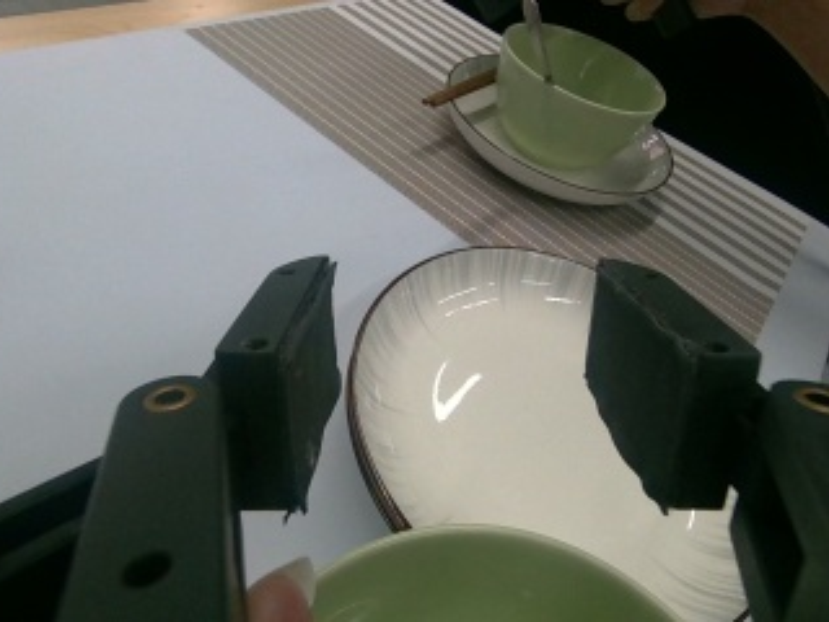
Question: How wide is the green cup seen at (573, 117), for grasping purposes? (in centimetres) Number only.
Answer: 11.8

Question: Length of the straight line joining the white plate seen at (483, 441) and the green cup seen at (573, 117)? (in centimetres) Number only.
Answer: 22.9

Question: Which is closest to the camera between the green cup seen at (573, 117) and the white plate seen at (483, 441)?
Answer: white plate

